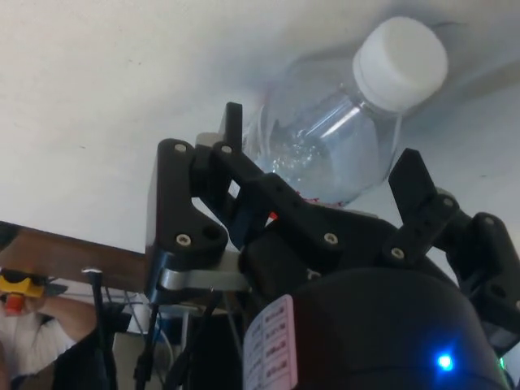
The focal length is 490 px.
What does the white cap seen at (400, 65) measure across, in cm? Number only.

3

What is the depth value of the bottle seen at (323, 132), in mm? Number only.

214

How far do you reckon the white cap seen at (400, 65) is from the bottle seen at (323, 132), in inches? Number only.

2

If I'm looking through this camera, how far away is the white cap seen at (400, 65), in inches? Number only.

7

